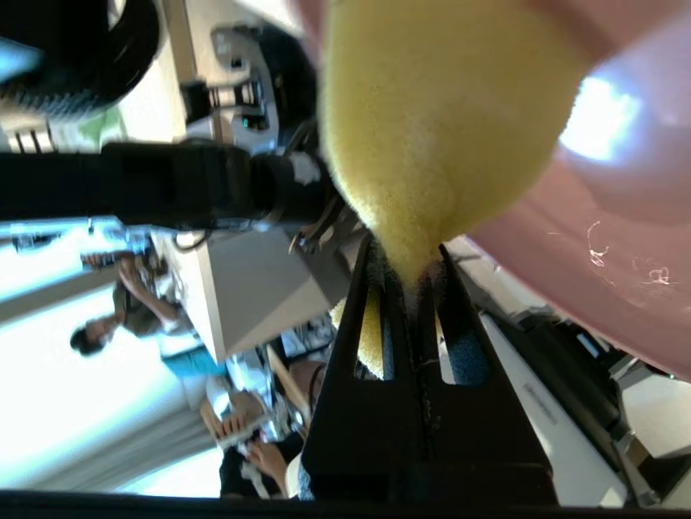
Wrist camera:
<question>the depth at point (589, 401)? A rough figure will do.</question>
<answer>47 centimetres</answer>
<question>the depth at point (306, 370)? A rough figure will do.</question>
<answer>196 centimetres</answer>
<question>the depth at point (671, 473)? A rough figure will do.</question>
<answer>101 centimetres</answer>
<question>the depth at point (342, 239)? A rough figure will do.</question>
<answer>54 centimetres</answer>
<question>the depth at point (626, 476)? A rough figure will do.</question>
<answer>39 centimetres</answer>
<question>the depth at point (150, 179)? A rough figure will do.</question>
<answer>40 centimetres</answer>
